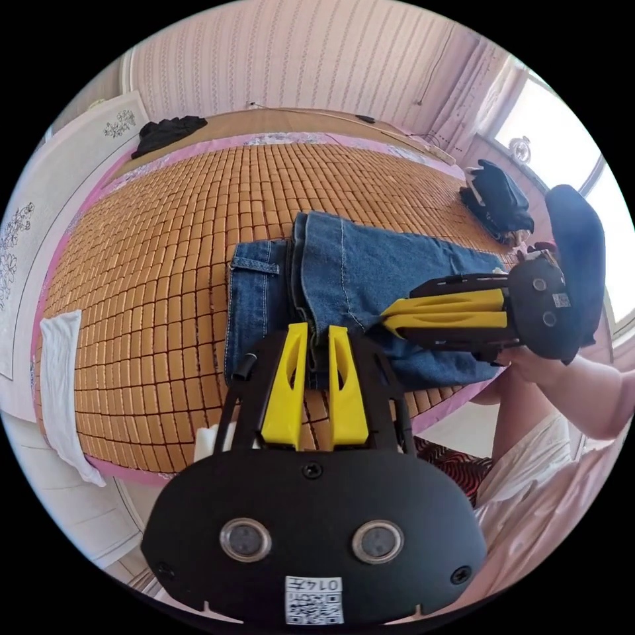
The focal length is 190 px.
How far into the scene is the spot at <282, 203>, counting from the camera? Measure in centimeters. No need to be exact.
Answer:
about 34 cm
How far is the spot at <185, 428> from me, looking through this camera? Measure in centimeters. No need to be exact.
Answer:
about 18 cm
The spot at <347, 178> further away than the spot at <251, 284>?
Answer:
yes
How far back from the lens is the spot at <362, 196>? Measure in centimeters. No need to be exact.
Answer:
about 39 cm
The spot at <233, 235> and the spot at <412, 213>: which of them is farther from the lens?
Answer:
the spot at <412, 213>
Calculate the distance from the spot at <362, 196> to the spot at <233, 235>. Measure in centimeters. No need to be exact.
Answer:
about 32 cm
